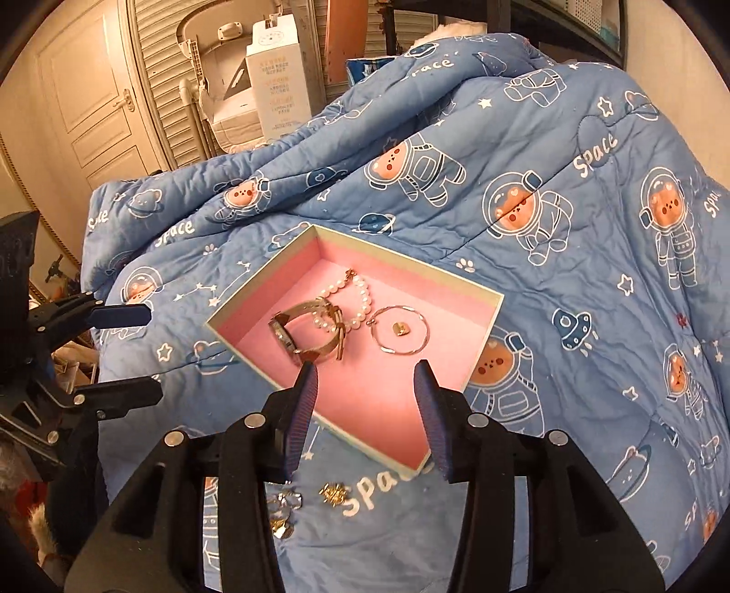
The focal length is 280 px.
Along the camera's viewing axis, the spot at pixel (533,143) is 21.3 centimetres out.
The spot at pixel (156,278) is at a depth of 29.4 centimetres.
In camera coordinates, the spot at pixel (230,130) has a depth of 94.2 centimetres.
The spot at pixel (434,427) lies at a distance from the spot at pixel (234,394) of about 19.4 centimetres.
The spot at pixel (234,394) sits 21.6 centimetres from the camera.
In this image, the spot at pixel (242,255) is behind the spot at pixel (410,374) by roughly 10.0 centimetres.
